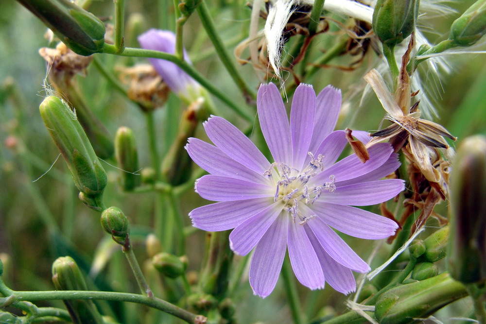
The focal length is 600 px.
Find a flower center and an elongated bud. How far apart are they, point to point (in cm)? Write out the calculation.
Flower center: pixel (298, 186), depth ≈ 10.5 cm
Elongated bud: pixel (74, 147), depth ≈ 9.4 cm
Difference in the image plane ≈ 3.7 cm
Depth difference = 10.5 - 9.4 = 1.1 cm
Total distance = √(difference in the image plane² + depth difference²) = √(3.7² + 1.1²) = 3.9 cm
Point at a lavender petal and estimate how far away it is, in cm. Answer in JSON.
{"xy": [354, 221], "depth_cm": 9.6}
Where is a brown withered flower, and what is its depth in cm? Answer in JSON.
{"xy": [408, 126], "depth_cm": 9.1}
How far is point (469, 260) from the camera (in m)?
0.079
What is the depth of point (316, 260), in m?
0.094
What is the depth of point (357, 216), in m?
0.096
